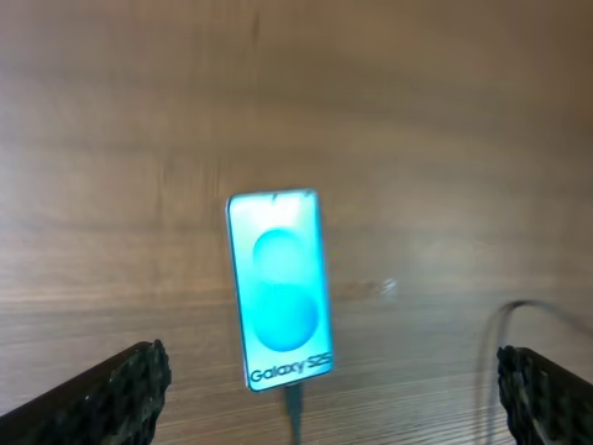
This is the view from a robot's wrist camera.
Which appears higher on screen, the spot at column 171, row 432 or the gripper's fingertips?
the gripper's fingertips
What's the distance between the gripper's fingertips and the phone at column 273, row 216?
213 mm
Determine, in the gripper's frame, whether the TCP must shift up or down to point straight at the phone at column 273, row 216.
down
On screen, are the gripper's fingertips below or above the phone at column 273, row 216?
below
